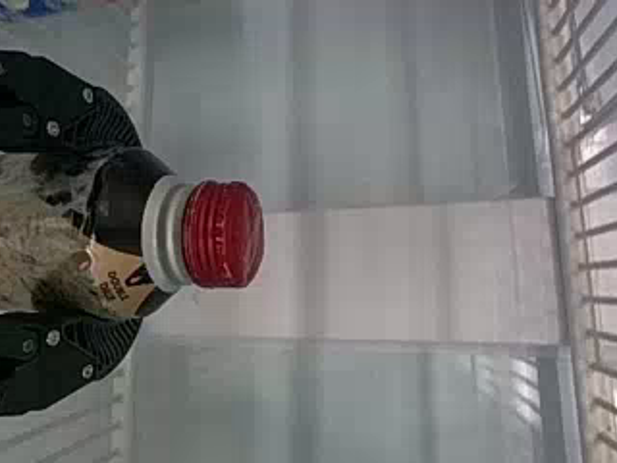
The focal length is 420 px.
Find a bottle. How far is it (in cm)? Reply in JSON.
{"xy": [81, 234], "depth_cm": 13.6}
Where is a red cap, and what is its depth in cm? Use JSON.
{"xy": [222, 222], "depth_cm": 13.1}
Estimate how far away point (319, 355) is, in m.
0.284
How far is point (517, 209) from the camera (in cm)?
24.4
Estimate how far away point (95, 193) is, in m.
0.138
